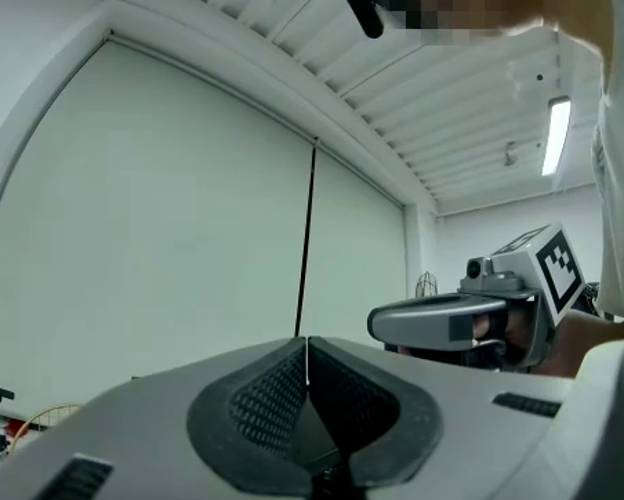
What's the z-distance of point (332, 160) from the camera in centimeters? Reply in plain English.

176 cm, roughly.

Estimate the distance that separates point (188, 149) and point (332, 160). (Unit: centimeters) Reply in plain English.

Roughly 119 cm.

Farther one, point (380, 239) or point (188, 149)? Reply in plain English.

I'd go with point (380, 239).

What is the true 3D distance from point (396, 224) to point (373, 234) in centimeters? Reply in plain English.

Best guess: 61 cm.

